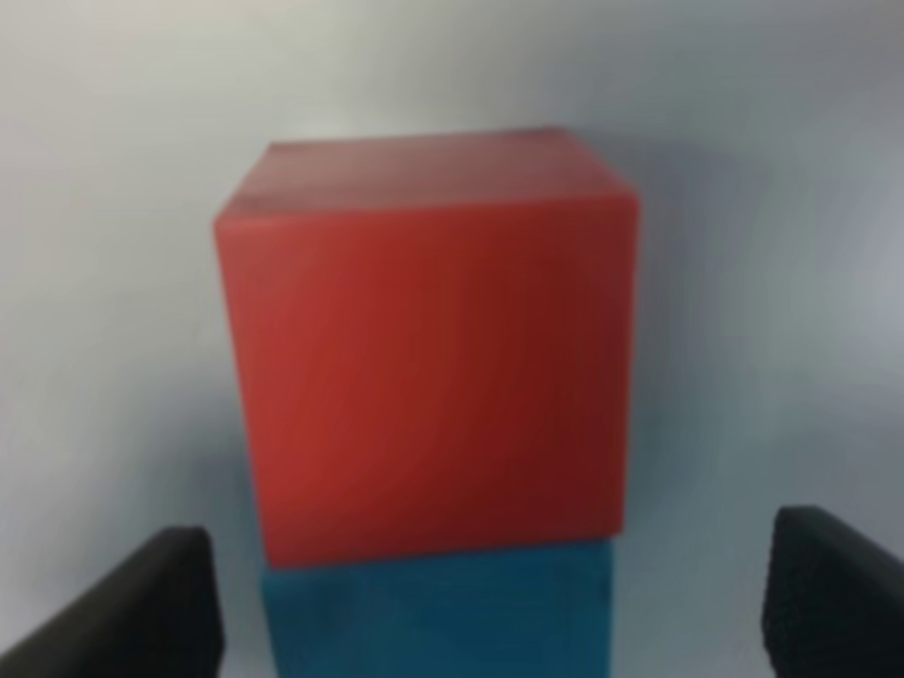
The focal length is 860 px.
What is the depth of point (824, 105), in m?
0.13
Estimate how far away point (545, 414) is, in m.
0.09
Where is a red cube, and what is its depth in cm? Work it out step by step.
Location: (425, 341)
Edge pixels: (237, 360), (630, 323)
Size in the image = √((630 - 237)² + (360 - 323)²) = 395 px
True size ≈ 4.0 cm
Depth = focal length × true size / size in the image = 860 × 4.0 / 395 = 8.7 cm
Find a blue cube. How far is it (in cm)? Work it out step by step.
Location: (439, 615)
Edge pixels: (266, 609), (612, 609)
Size in the image = 612 - 266 = 346 px
True size ≈ 4.0 cm
Depth = focal length × true size / size in the image = 860 × 4.0 / 346 = 9.9 cm
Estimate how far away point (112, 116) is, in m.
0.12
